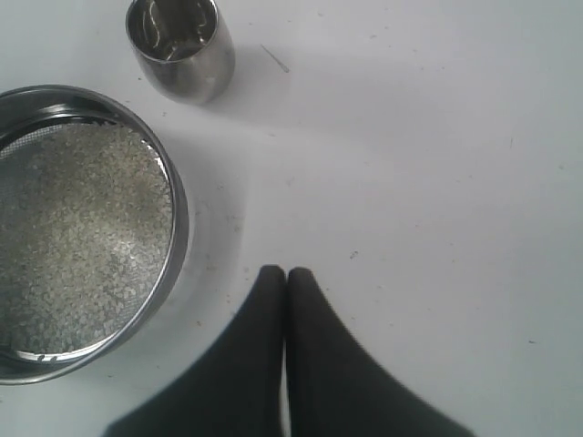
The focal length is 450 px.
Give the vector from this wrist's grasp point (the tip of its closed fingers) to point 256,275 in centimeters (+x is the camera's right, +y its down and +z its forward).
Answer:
(-2.8, 2.9, 25.1)

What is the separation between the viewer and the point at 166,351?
35.8cm

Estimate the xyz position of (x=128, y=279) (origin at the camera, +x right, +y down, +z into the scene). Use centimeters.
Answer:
(-13.4, 6.4, 37.5)

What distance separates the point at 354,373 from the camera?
72 millimetres

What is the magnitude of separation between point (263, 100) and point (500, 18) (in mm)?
238

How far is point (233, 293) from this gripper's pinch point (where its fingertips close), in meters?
0.256

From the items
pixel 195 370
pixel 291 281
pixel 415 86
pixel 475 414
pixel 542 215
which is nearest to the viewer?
pixel 195 370

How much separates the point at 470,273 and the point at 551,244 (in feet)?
0.230

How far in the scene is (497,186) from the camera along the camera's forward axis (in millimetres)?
381

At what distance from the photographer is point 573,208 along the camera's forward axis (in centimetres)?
37.3

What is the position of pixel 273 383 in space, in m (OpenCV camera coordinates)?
(-0.003, 0.028, 0.070)

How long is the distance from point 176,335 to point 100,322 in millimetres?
63

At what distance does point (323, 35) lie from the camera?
43.5cm

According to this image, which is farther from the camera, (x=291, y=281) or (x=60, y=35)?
(x=60, y=35)

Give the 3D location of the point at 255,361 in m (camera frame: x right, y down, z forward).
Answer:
(-0.006, 0.027, 0.075)

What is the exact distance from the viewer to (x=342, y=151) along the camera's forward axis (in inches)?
15.70

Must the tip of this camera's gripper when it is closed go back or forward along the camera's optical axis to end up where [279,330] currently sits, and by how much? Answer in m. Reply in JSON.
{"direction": "back", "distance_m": 0.031}

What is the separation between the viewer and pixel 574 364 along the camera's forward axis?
33.8 cm

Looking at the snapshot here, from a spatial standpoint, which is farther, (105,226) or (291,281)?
(105,226)

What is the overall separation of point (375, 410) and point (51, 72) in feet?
1.553

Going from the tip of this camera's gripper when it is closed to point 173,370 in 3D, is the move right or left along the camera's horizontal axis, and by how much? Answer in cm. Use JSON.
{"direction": "left", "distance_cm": 9.1}

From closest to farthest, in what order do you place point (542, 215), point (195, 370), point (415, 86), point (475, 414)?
point (195, 370) < point (475, 414) < point (542, 215) < point (415, 86)

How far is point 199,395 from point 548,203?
0.385 m

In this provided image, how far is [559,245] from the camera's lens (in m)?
0.364

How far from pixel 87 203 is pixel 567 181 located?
0.409 meters

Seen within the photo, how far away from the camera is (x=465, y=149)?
1.289 ft

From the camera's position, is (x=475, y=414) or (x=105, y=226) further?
(x=105, y=226)
